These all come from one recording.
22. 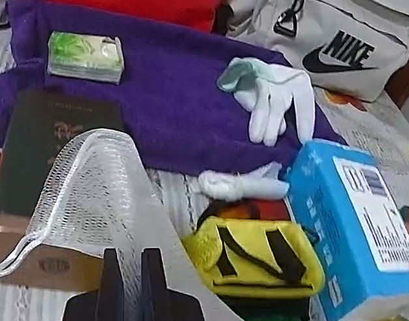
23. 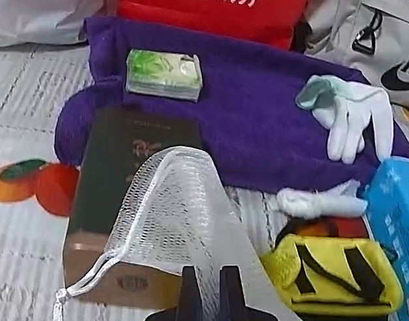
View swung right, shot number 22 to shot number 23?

no

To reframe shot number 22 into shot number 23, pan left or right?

left

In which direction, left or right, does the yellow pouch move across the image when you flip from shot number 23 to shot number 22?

left

